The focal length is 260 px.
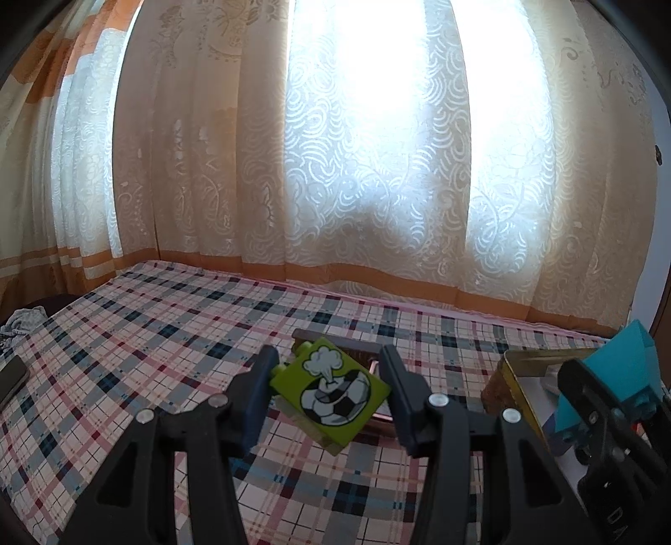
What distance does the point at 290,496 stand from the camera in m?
0.12

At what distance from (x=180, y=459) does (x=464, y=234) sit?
1.333ft

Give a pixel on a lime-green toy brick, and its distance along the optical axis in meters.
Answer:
(335, 390), 0.092 meters

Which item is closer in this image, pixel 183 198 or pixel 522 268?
pixel 522 268

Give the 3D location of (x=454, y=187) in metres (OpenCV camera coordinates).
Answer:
(0.164, -0.130, 0.286)

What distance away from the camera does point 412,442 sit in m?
0.07

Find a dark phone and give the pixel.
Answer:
[13,377]

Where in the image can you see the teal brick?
(629, 360)

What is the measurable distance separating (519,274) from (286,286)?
371mm

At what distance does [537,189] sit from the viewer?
24.6 cm

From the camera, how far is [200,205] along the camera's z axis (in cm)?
40.1

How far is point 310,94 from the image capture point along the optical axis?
27.4 centimetres

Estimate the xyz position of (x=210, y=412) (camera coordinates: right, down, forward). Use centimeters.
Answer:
(-3.8, 4.0, 6.9)

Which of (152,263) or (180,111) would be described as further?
(152,263)

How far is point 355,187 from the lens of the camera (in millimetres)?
367

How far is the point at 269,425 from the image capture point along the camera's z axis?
0.589 ft

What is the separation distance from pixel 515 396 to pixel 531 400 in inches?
2.87

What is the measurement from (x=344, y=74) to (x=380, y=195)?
0.20 meters

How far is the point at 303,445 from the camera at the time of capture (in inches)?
6.52

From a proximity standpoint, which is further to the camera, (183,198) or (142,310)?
(183,198)
